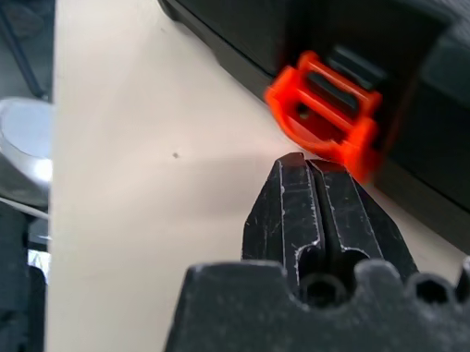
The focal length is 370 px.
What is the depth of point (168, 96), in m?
0.149
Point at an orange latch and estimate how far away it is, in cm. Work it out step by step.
Pixel: (335, 133)
Endpoints: (276, 79), (373, 141)
Size in pixels = √((373 - 276)² + (141 - 79)²) = 115 px
Real size ≈ 3.1 cm
Depth = focal length × real size / size in pixels = 370 × 3.1 / 115 = 10.0 cm
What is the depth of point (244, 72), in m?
0.126
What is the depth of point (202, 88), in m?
0.151
